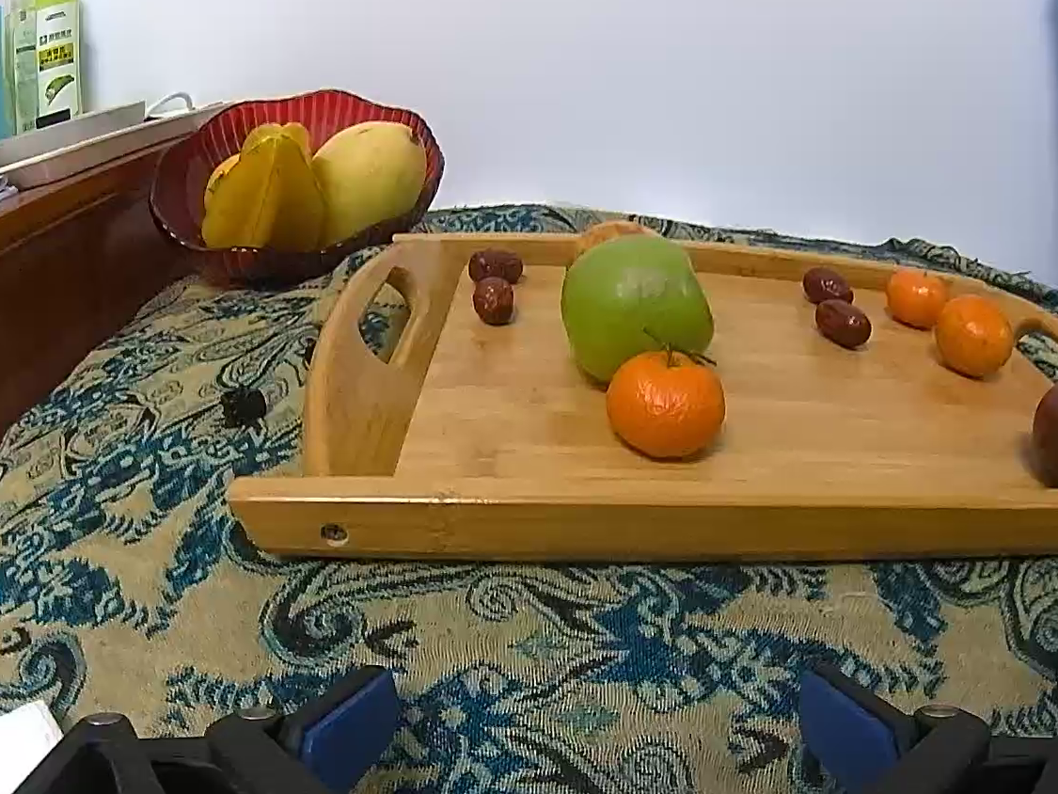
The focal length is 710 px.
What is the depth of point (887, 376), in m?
0.31
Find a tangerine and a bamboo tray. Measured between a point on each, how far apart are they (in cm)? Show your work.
Tangerine: at (663, 404), depth ≈ 22.3 cm
Bamboo tray: at (511, 514), depth ≈ 18.9 cm
Gap in the image plane ≈ 5.6 cm
Depth gap = 22.3 - 18.9 = 3.4 cm
Straight-line distance = sqrt(gap in the image plane^2 + depth gap^2) = sqrt(5.6^2 + 3.4^2) = 6.6 cm
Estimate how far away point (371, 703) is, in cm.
12.2
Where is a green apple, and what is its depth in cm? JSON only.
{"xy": [634, 307], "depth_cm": 24.0}
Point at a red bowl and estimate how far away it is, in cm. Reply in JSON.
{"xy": [181, 201], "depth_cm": 40.4}
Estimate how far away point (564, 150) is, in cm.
62.9
